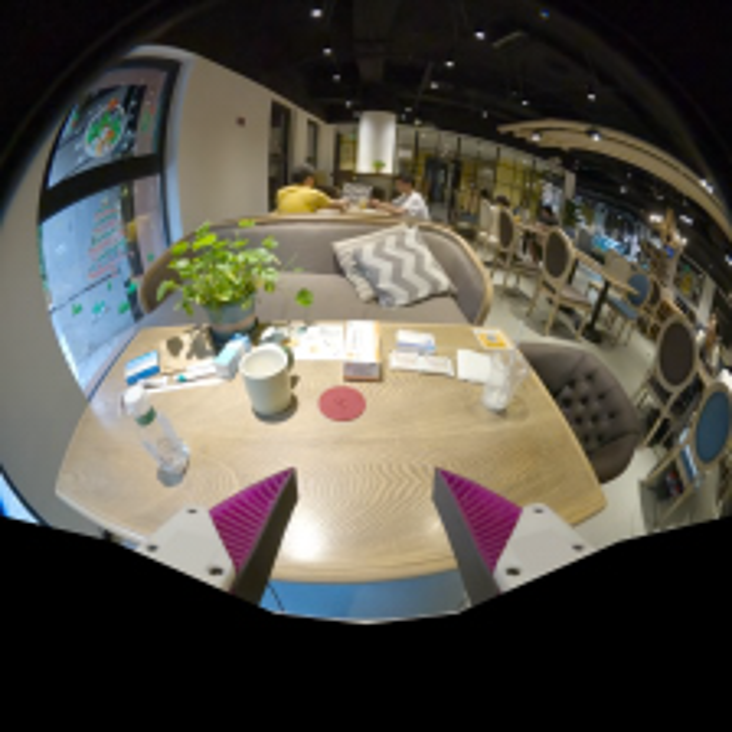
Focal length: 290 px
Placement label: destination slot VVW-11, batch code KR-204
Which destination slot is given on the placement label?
VVW-11
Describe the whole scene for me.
A wooden table in a café-like room holds a plant, a white mug, a clear bottle, a clear cup and various small boxes and papers, with two gripper fingers in front. Behind it is a grey sofa with a cushion, and people sit further back. More tables and chairs fill the right side, and there is a window on the left.
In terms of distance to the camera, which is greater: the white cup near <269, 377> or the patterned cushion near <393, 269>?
The patterned cushion
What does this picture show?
It shows a fisheye view of a gripper in front of a cluttered wooden table in a café-like seating area.
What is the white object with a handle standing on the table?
A mug
